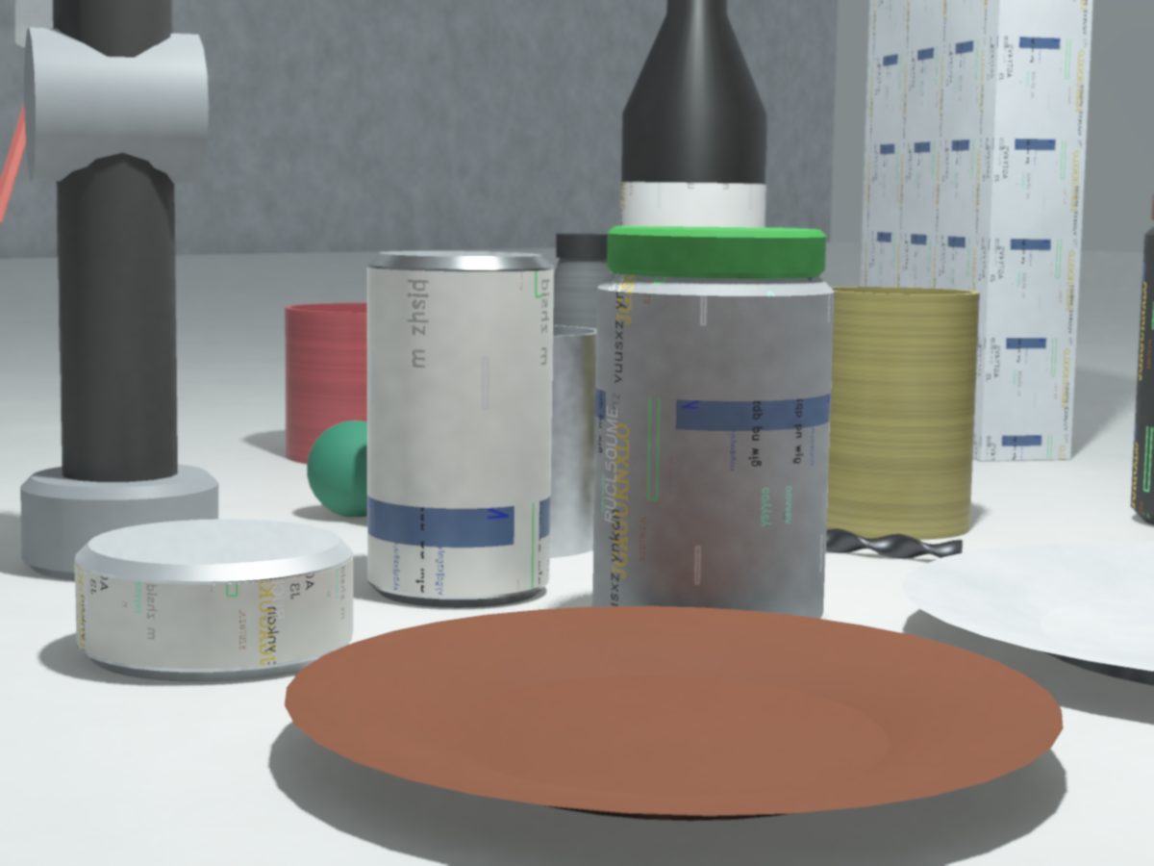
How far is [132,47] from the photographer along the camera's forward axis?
26.68 inches

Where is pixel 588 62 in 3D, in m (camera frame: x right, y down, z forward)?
(0.030, -0.997, 5.035)

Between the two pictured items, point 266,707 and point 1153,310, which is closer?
point 266,707

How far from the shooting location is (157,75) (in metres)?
0.68

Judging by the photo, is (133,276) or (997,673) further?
(133,276)

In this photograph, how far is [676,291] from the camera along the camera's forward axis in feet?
1.92

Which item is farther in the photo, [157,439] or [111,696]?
[157,439]

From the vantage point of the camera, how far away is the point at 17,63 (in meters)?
3.69

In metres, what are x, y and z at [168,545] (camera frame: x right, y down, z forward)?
(-0.125, 0.034, 0.575)

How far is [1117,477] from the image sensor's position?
98.5 cm

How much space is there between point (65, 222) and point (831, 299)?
0.28 metres

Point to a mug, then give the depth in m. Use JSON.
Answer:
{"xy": [902, 411], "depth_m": 0.788}

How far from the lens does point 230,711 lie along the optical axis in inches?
20.46

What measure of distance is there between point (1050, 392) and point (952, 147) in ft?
0.49

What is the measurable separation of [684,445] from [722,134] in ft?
1.28

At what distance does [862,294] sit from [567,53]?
14.064 ft

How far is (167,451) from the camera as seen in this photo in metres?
0.71

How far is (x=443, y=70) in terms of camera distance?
461.1cm
